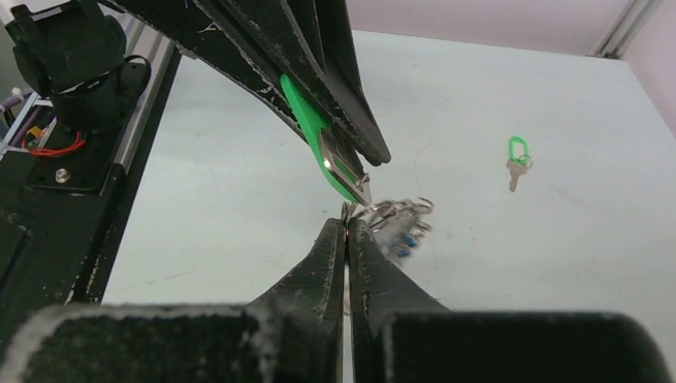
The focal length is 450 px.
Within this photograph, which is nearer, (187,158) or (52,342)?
(52,342)

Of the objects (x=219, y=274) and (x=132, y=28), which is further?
(x=132, y=28)

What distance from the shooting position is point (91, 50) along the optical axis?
40.9 centimetres

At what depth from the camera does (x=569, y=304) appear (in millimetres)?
443

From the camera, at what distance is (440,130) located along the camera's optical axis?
1.863 feet

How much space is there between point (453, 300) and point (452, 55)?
0.40 m

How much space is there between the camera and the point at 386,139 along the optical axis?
54.6cm

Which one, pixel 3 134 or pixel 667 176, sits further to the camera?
pixel 667 176

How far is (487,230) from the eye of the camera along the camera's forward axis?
1.589 ft

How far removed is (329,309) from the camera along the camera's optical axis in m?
0.08

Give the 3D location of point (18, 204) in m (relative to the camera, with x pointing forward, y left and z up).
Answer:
(0.431, 0.307, -0.013)

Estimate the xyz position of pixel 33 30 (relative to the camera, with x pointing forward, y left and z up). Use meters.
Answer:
(0.376, 0.259, 0.137)

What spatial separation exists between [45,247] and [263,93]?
1.218 feet

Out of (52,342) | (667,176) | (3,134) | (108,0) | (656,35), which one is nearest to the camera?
(52,342)

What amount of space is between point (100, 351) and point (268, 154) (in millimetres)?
485

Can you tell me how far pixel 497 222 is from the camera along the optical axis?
49.2 cm

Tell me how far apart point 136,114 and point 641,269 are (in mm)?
596

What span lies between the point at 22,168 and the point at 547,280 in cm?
55.0

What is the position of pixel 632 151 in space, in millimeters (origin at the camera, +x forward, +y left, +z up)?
(589, -401, 55)

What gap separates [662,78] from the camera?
0.66 meters

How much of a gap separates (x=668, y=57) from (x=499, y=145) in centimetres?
33.7

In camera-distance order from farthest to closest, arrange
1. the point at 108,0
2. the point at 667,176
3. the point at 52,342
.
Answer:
the point at 667,176
the point at 108,0
the point at 52,342

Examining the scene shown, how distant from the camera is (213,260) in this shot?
0.43 meters
